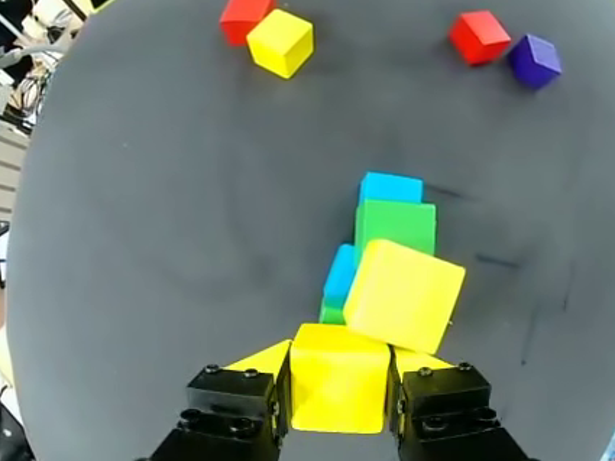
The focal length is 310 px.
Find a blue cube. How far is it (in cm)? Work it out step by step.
Position in the image: (379, 185)
Endpoints: (361, 187), (423, 187)
Size in pixels = 423 - 361 = 62 px
Real size ≈ 3.3 cm
Distance = focal length * real size / size in pixels = 310 * 3.3 / 62 = 16.5 cm
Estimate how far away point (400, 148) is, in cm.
18.6
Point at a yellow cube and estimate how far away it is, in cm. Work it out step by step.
Position in the image: (403, 296)
Endpoints: (386, 341), (418, 251)
Size in pixels = sqrt((418 - 386)^2 + (341 - 251)^2) = 96 px
Real size ≈ 3.0 cm
Distance = focal length * real size / size in pixels = 310 * 3.0 / 96 = 9.7 cm
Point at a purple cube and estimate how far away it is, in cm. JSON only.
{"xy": [534, 55], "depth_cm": 16.9}
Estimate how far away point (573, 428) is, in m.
0.189
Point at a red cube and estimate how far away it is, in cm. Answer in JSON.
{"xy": [248, 7], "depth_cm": 15.2}
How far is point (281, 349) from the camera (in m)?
0.097
